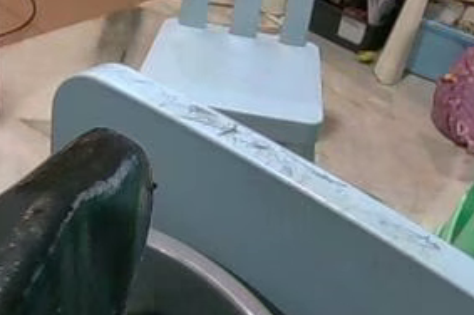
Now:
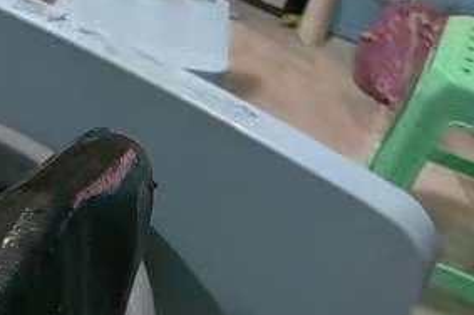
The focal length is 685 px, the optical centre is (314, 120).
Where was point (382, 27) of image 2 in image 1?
[464, 70]
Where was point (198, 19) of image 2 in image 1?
[289, 65]
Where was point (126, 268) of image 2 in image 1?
on the gripper
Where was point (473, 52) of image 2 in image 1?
out of view
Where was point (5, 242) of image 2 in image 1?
on the gripper
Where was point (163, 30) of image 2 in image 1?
[257, 77]
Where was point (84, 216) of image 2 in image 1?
on the gripper
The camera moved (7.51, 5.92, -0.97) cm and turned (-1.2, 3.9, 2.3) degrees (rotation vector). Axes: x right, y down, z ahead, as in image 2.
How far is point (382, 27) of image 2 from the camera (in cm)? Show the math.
Match in image 1: (464, 70)
Lens distortion: small
Without the rotation = (464, 70) rotated by (1.2, -3.9, -2.3) degrees = (414, 51)
Shift in x = 414 - 382 = 32 px
Pixels from centre = 414 - 314 = 100 px
Depth = (focal length × move right - pixels from centre × move ahead) / shift = (685 × 7.51 - 100 × (-0.97)) / 32 = (5144.35 - (-97)) / 32 = 5241.35 / 32 = 163.8 cm
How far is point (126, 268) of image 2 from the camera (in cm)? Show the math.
Match in image 1: it moves with the camera, so can't triangulate
Depth ≈ 9.1 cm
